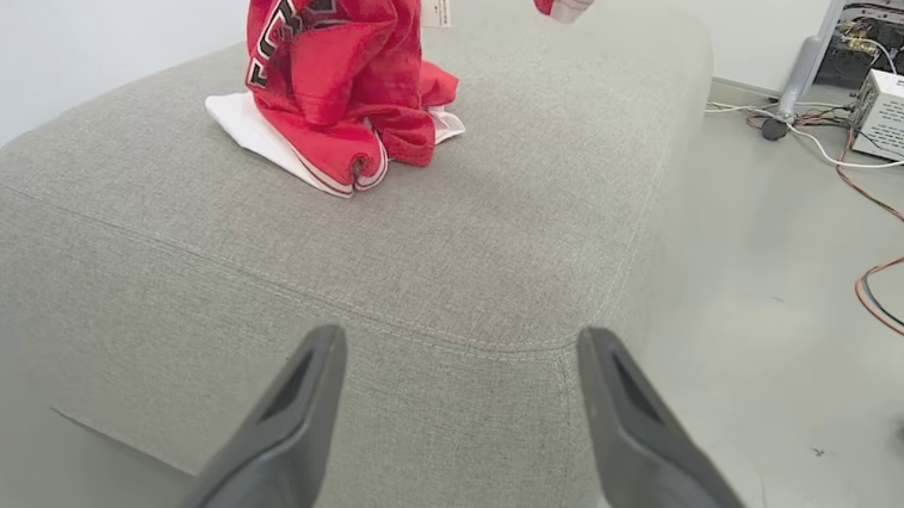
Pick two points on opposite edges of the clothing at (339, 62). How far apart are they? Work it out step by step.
Real size ≈ 12.2 cm
Edge pixels: (254, 97), (419, 31)
Size in the image = √((419 - 254)² + (97 - 31)²) = 178 px
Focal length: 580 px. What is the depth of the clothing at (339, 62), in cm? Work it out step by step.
Distance = focal length × real size / size in the image = 580 × 12.2 / 178 = 39.8 cm
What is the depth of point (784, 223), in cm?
115.6
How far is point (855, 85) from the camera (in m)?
1.821
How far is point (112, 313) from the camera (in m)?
0.401
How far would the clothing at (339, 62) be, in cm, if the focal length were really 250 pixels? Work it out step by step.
Distance = focal length × real size / size in the image = 250 × 12.2 / 178 = 17.1 cm
